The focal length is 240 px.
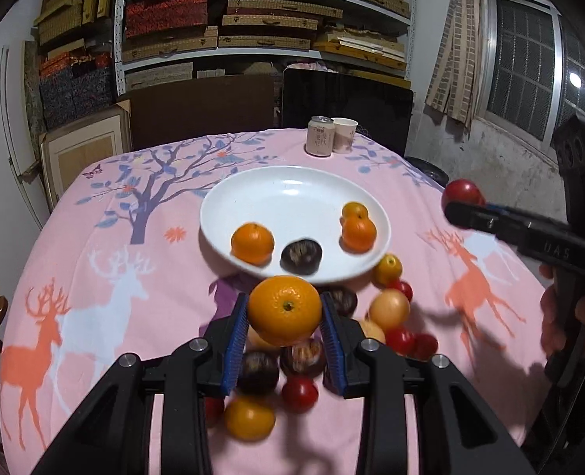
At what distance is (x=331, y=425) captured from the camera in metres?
0.151

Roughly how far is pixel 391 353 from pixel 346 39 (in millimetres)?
1632

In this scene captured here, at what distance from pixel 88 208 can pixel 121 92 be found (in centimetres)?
108.7

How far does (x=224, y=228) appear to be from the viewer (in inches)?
12.06

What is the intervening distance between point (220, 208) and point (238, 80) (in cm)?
114.9

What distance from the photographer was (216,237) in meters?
0.276

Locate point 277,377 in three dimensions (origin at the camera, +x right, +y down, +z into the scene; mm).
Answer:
(-11, 112, 168)

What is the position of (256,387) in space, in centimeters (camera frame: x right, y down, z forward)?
(-2.7, 11.6, 15.8)

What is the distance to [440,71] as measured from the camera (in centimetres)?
107.6

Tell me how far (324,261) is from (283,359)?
13.4 cm

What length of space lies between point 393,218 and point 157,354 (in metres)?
0.389

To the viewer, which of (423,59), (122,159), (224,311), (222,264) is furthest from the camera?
(423,59)

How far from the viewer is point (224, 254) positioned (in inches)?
9.30

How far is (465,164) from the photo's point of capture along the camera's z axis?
4.085ft

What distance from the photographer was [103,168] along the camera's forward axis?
0.453m

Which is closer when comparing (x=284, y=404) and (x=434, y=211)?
(x=284, y=404)

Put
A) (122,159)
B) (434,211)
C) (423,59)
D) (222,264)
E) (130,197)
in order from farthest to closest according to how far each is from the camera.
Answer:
1. (423,59)
2. (122,159)
3. (434,211)
4. (130,197)
5. (222,264)

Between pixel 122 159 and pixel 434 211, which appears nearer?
pixel 434 211

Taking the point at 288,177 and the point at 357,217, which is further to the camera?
the point at 288,177

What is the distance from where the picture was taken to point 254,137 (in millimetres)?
607

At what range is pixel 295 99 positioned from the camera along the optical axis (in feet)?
3.904

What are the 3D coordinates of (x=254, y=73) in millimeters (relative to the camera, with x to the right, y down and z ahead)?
(-213, -980, 1168)

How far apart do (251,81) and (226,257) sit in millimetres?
1276
